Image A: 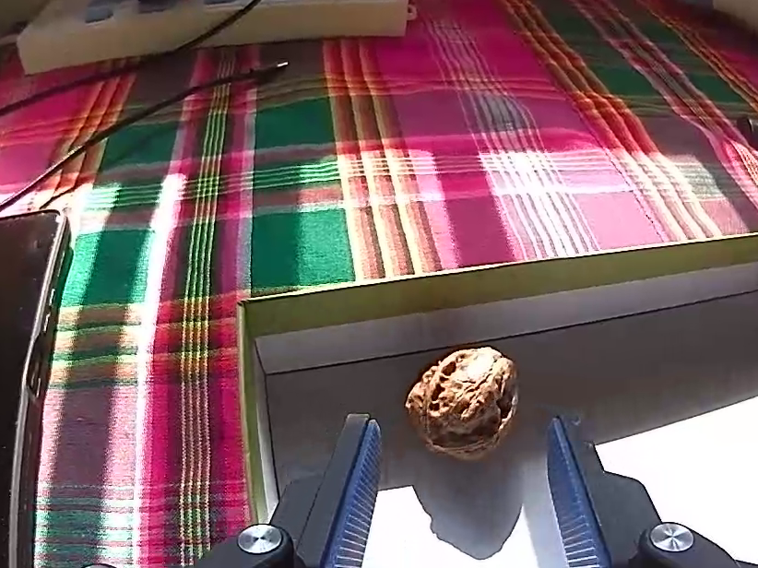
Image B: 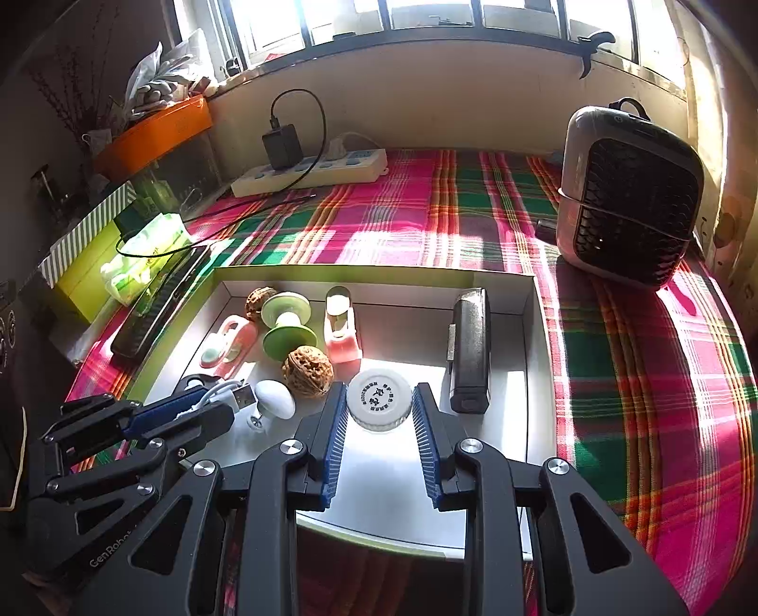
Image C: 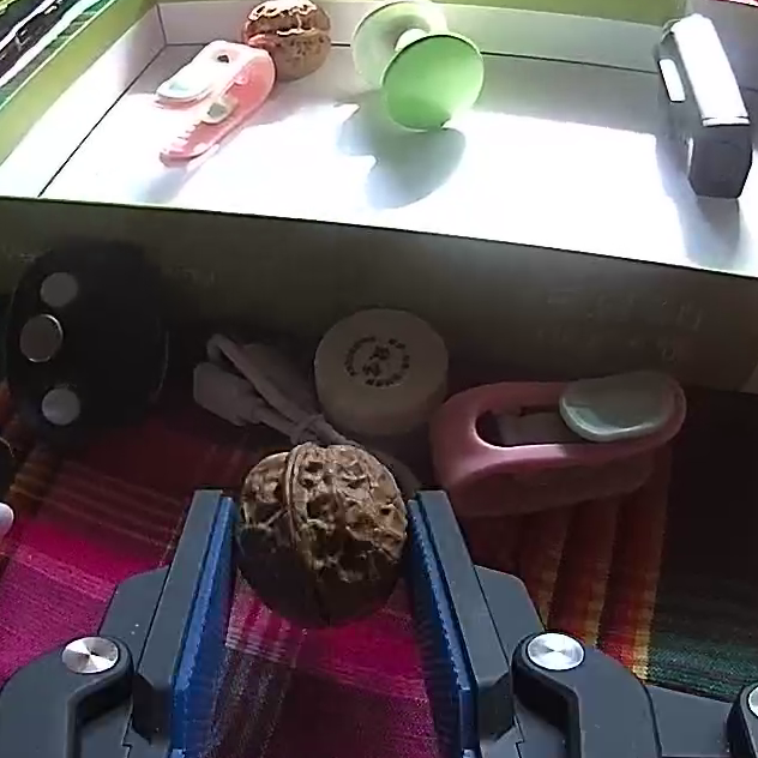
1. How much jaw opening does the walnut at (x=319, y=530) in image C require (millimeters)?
Around 27 mm across.
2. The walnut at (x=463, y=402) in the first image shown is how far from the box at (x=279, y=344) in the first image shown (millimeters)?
Looks like 56 mm.
